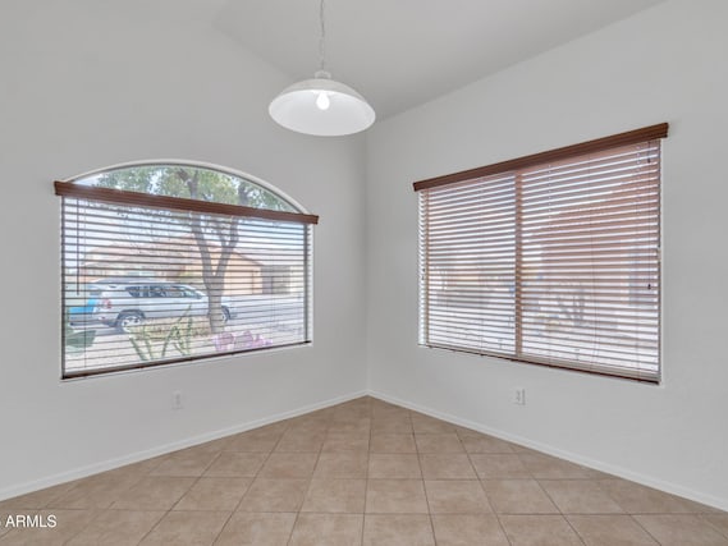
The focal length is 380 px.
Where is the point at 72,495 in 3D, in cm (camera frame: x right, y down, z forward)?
(-170, 130, 230)

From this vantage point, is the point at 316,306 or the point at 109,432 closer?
the point at 109,432

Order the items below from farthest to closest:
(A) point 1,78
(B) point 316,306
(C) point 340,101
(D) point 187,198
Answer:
1. (B) point 316,306
2. (D) point 187,198
3. (A) point 1,78
4. (C) point 340,101

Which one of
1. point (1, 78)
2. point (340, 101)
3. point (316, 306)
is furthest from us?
point (316, 306)

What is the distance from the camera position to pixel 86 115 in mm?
2544

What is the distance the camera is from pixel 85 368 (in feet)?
8.52

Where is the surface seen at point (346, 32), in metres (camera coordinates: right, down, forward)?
(-0.13, -1.80, 2.88)

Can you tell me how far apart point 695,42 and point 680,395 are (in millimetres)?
1997

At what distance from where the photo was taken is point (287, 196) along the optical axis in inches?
140

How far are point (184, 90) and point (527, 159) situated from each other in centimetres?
262

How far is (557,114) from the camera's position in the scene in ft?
8.77

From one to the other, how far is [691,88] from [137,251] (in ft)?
11.9

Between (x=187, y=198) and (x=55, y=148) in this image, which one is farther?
(x=187, y=198)

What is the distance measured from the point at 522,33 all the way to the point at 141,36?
266cm

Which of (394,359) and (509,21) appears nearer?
(509,21)

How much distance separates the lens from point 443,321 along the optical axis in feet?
11.4

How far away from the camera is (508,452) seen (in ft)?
9.09

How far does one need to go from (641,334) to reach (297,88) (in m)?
2.41

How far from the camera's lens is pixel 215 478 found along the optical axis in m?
2.48

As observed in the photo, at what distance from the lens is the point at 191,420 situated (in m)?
2.98

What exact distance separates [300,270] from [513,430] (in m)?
2.30

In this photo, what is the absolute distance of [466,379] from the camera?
3249 mm

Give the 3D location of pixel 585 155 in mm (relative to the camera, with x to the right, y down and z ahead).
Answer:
(1482, -787, 2530)
